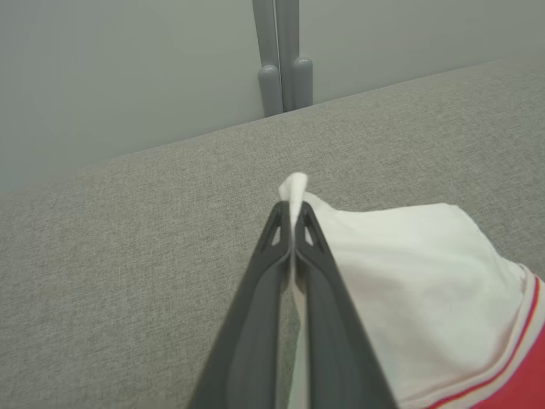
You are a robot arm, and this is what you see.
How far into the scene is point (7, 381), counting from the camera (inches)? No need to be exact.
6 in
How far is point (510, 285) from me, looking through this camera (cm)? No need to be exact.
13 cm
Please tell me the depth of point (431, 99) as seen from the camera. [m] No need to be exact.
0.24 m
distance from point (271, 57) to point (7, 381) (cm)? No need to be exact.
51 cm
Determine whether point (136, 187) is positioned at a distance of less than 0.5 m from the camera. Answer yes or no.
yes
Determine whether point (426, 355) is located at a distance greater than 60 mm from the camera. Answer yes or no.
yes
